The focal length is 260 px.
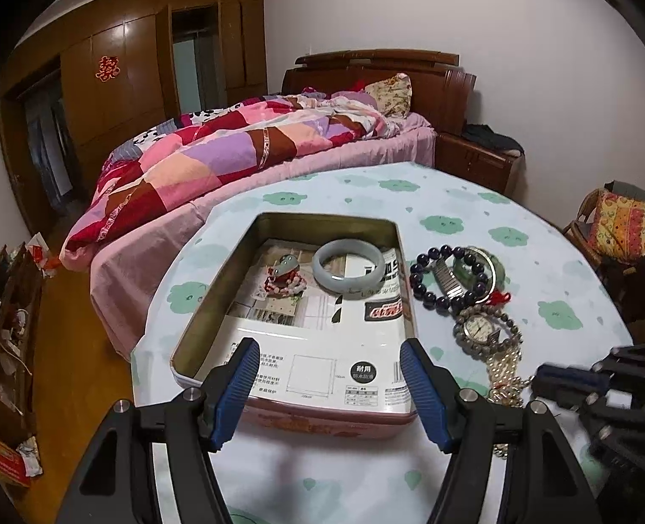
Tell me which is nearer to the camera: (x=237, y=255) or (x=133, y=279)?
(x=237, y=255)

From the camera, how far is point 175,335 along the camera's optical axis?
0.198 meters

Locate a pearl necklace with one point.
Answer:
(506, 374)

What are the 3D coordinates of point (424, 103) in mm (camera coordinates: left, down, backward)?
(-698, -1120, -1473)

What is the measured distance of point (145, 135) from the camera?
142.1cm

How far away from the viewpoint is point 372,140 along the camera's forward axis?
122.7 cm

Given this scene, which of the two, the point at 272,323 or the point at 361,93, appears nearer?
the point at 272,323

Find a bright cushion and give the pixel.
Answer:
(622,228)

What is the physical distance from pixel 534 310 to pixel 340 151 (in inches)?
41.04

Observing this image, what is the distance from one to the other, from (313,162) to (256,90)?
2837 millimetres

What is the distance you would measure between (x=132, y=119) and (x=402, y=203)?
319.3 cm

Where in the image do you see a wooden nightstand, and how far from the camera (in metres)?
(474,161), 1.313 metres

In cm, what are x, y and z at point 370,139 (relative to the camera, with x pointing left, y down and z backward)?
(-24.7, -64.6, -124.2)

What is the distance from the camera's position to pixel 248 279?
25.7 cm

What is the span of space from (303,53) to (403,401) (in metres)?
3.272

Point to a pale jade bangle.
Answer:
[349, 267]

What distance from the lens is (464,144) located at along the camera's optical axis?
1316mm

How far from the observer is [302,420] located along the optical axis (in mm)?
130

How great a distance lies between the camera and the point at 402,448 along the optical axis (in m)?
0.131

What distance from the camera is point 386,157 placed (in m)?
1.221

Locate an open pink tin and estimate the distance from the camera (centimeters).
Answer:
(208, 321), 18.4 centimeters

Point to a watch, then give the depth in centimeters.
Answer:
(478,326), 19.8 centimeters

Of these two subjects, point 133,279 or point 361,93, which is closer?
point 133,279
